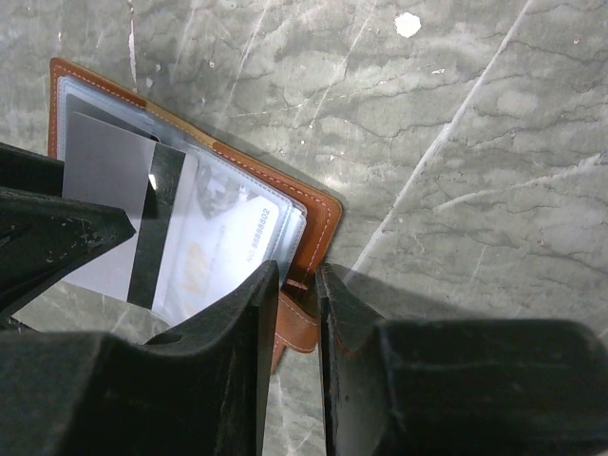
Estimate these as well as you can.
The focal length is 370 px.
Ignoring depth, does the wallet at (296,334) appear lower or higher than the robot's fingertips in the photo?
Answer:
lower
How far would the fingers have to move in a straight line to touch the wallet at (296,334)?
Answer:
1.4 inches
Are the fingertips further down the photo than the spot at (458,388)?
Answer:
no
